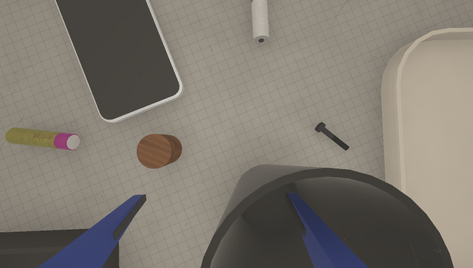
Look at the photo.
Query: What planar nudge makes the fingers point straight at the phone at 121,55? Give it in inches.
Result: 3.4 in left / 3.6 in up
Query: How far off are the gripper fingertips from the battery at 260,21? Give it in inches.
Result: 5.8 in
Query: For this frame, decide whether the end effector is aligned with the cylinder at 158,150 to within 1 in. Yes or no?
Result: No
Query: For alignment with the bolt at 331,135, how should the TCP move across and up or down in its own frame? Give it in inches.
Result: 3.9 in right / 0.8 in up
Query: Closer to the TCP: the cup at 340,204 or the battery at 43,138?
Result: The cup
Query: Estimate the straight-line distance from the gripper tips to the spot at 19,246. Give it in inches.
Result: 6.4 in
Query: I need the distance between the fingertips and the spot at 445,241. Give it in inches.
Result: 8.7 in
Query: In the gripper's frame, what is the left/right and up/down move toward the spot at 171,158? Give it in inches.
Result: 1.5 in left / 0.4 in up
